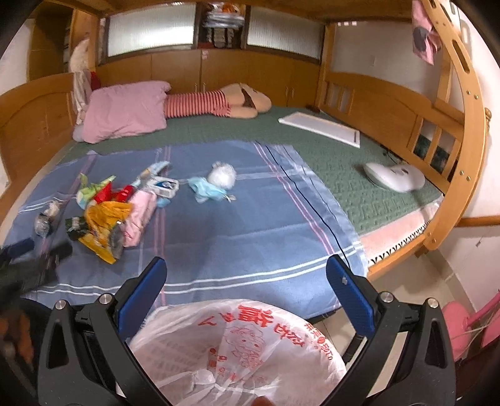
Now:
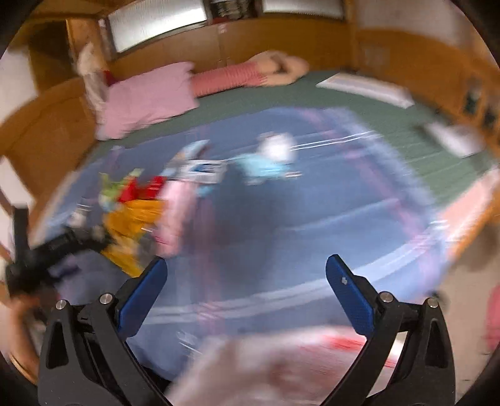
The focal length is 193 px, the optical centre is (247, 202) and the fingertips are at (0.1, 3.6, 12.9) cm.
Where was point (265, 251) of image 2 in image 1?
[203, 251]
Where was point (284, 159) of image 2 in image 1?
[229, 185]
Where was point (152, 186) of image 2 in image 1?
[122, 192]
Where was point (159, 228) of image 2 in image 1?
[127, 225]
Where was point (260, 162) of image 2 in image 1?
[209, 185]
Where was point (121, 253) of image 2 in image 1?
[95, 240]
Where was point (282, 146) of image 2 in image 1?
[228, 174]
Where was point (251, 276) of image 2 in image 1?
[190, 267]
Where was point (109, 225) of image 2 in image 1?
[89, 217]
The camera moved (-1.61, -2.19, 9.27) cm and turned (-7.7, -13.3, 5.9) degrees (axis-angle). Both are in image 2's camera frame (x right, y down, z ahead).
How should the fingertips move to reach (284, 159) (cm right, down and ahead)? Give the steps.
Same point in image 1: (229, 185)
Lens distortion: too large to triangulate
Depth ≈ 34.9 cm
Right of the camera ≈ 6.9 cm
Down from the camera ≈ -8.1 cm
From the fingertips = (right, down, depth) - fingertips = (6.9, -8.1, 34.9) - (0.1, 3.6, 12.9) = (6.8, -11.7, 22.0) cm
Between the fingers? no
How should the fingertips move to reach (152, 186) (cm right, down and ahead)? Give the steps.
Same point in image 1: (122, 192)
Lens distortion: too large to triangulate
Depth ≈ 32.1 cm
Right of the camera ≈ -17.5 cm
Down from the camera ≈ -2.9 cm
From the fingertips = (right, down, depth) - fingertips = (-17.5, -2.9, 32.1) - (0.1, 3.6, 12.9) = (-17.6, -6.5, 19.2) cm
Between the fingers? no
